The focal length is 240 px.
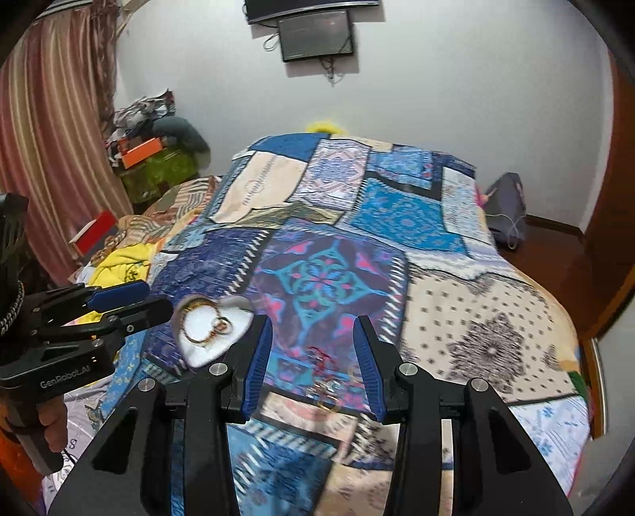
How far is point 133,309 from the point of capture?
126mm

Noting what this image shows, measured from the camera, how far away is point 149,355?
24.4 centimetres

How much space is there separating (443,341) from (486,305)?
7.8cm

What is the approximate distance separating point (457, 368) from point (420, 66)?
1.414 m

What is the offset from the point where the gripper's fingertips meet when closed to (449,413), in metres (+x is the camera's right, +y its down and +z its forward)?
(0.045, 0.013, -0.070)

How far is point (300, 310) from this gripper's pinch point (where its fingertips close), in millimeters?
154

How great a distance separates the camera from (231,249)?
0.353m

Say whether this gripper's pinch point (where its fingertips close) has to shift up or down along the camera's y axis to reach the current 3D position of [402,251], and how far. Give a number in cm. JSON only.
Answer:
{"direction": "up", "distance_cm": 5.4}

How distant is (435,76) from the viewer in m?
0.901

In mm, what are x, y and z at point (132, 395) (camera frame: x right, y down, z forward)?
(-55, 41, 53)

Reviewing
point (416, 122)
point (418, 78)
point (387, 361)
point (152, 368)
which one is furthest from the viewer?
point (416, 122)

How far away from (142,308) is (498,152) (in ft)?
5.582

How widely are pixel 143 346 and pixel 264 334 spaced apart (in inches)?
11.53

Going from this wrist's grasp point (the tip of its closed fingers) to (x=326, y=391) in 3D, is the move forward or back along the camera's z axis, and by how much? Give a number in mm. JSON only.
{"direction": "forward", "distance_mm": 88}

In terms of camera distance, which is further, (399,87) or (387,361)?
(399,87)

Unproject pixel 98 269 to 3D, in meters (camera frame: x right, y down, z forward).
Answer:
(-0.544, 0.017, 0.458)

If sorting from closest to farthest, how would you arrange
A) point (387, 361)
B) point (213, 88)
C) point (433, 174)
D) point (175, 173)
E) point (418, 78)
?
point (387, 361), point (433, 174), point (418, 78), point (213, 88), point (175, 173)

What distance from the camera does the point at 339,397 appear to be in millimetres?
212

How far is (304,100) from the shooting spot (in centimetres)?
122.3

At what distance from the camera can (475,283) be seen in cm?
28.5

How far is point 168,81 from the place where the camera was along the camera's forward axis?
48.45 inches

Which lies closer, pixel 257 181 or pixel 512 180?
pixel 257 181

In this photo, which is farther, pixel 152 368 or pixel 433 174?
pixel 433 174

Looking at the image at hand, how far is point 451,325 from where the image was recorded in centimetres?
24.2

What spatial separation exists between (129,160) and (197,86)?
0.695 m

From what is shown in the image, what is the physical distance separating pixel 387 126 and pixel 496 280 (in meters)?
1.259

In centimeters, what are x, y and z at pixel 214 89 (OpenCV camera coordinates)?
(-63.9, -116.5, 125.3)
